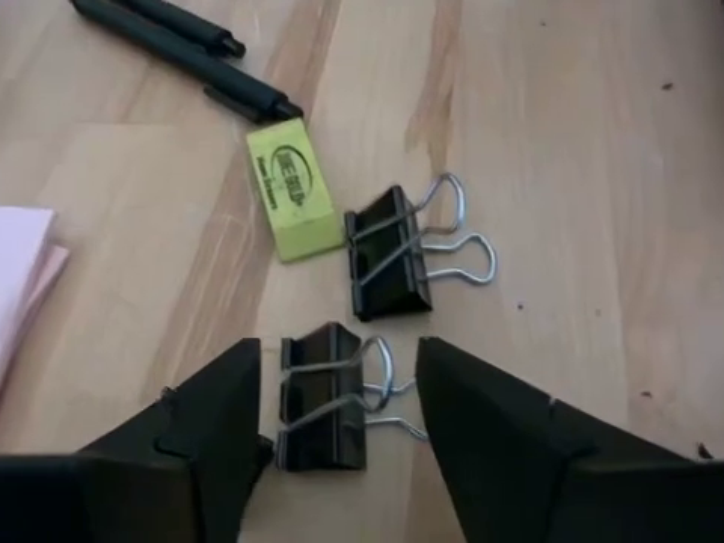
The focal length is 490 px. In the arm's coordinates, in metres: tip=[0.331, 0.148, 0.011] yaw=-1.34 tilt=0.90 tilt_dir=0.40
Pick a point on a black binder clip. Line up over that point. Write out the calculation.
Black binder clip: pixel (325, 395)
Spot straight below the gripper: (344, 373)
Gap right in the picture ≈ -0.005 m
Gap up in the picture ≈ -0.005 m
Picture right, in the arm's axes = (cos(yaw), sin(yaw)) = (cos(-1.34), sin(-1.34)) = (0.229, -0.973)
Picture up, in the arm's axes = (-sin(yaw), cos(yaw)) = (0.973, 0.229)
Move = gap right * picture right + gap up * picture up = -0.005 * (0.229, -0.973) + (-0.005) * (0.973, 0.229) = (-0.006, 0.004) m
New position = tip + move = (0.331, 0.148) + (-0.006, 0.004) = (0.325, 0.152) m
Distance to move = sqrt((-0.006)^2 + 0.004^2) = 0.007 m
Lined up already (within 0.02 m)? 0.007 < 0.02, so yes
